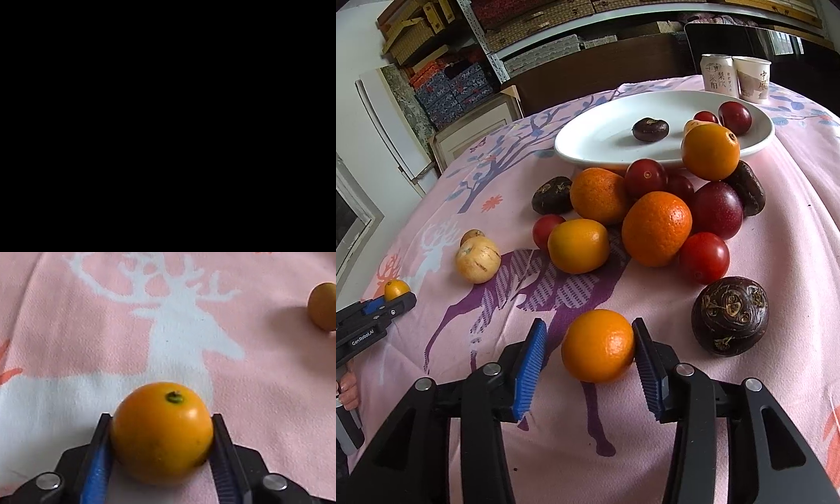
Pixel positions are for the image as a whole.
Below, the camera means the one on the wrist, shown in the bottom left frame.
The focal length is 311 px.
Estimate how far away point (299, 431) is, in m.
0.13
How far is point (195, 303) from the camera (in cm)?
17.1
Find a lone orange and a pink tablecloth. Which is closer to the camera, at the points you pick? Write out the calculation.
Lone orange: pixel (162, 440), depth ≈ 9.6 cm
Pink tablecloth: pixel (44, 278), depth ≈ 17.7 cm
Depths: 9.6 < 17.7
Closer: lone orange
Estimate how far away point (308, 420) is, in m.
0.13
